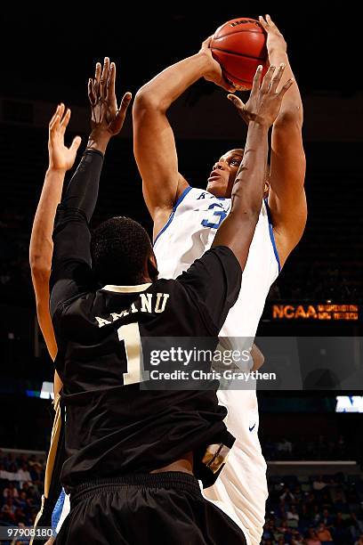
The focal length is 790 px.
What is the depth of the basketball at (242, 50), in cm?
373.4
